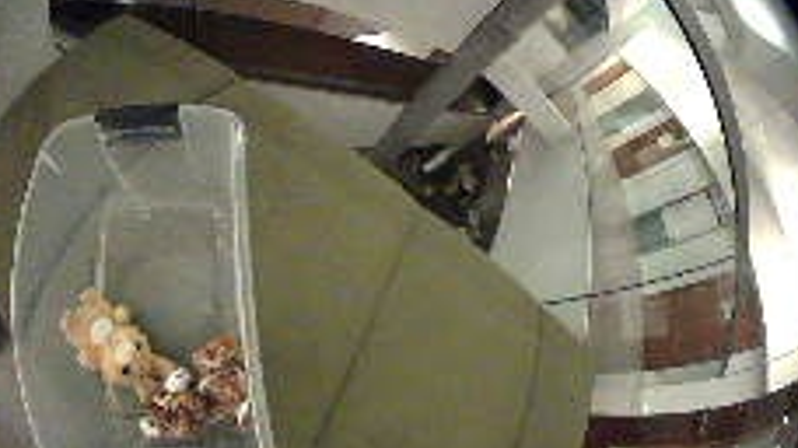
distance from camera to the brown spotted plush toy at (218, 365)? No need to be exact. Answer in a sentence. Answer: The brown spotted plush toy at (218, 365) sits about 11 inches away.
